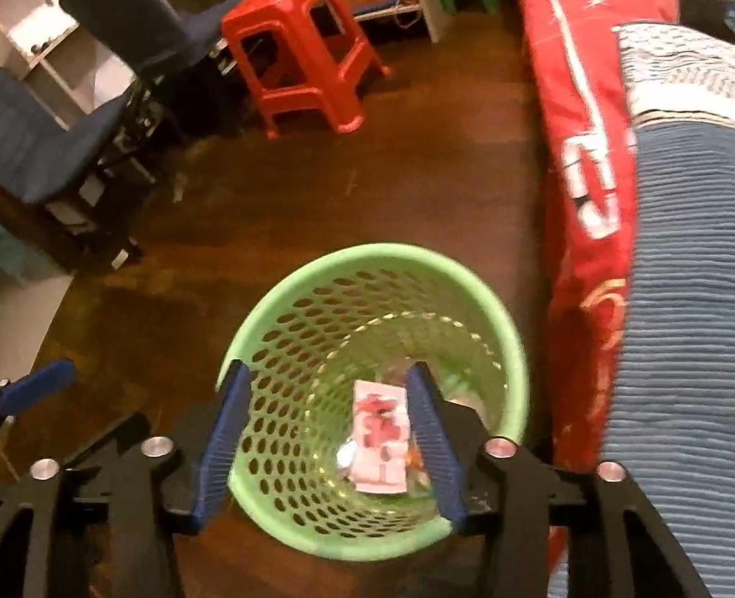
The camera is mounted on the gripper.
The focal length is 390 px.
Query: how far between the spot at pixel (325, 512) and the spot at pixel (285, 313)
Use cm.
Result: Roughly 20.0 centimeters in a straight line.
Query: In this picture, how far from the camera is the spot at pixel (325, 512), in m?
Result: It's about 0.329 meters away.
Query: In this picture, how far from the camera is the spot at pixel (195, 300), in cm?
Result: Looks like 100.5 centimeters.
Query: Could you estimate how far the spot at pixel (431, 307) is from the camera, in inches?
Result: Roughly 16.6 inches.
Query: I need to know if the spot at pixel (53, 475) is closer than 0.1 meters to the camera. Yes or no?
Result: Yes
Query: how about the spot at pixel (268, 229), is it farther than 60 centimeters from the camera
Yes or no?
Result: Yes
